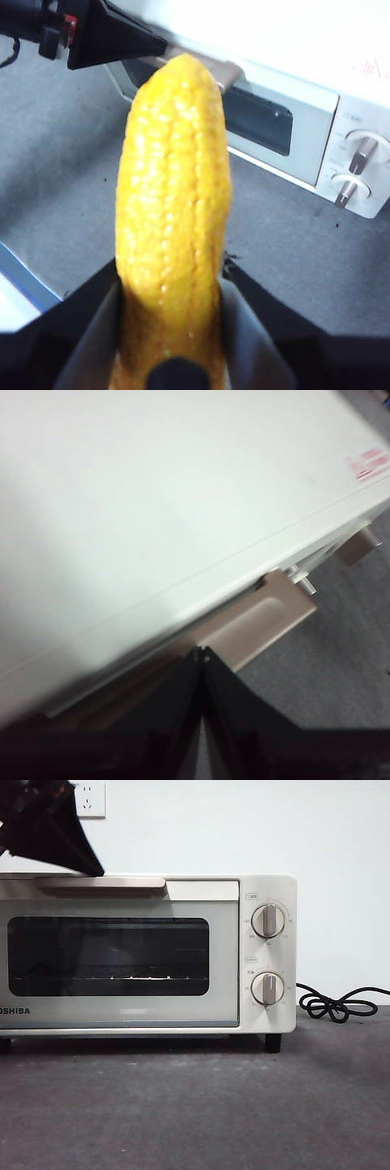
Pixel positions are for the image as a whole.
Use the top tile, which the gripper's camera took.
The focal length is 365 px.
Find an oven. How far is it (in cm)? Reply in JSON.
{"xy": [312, 106], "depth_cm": 28.7}
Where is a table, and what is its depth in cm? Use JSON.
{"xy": [67, 162], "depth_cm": 53.4}
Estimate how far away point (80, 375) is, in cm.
8.0
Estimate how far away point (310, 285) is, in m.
0.395
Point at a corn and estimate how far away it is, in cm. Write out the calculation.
Pixel: (170, 179)
Opposite edges: (114, 221), (225, 224)
Apparent size = √((225 - 114)² + (224 - 221)²) = 111 px
Actual size ≈ 3.2 cm
Depth = focal length × actual size / apparent size = 365 × 3.2 / 111 = 10.5 cm
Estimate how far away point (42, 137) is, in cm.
56.4
